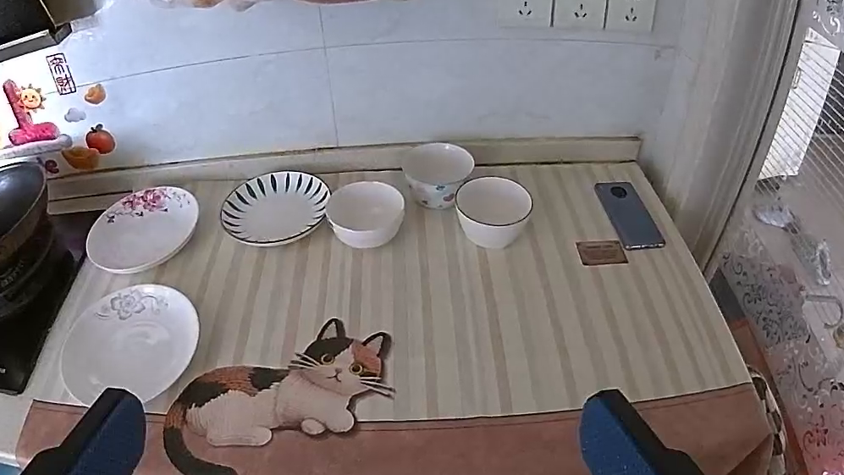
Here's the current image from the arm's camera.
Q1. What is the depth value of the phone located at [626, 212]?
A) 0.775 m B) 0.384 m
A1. A)

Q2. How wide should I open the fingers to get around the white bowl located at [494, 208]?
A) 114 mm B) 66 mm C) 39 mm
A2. A)

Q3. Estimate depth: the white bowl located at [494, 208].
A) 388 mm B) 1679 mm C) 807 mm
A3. C)

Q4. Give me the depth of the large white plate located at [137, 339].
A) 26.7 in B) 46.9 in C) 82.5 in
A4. A)

